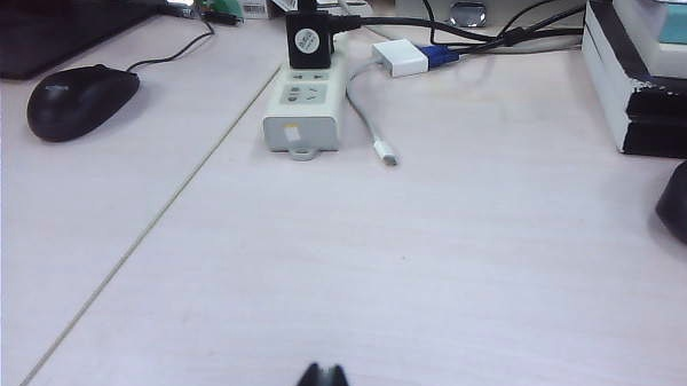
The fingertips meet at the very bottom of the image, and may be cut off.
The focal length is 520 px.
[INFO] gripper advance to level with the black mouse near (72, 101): 169 mm
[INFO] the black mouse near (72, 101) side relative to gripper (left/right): Left
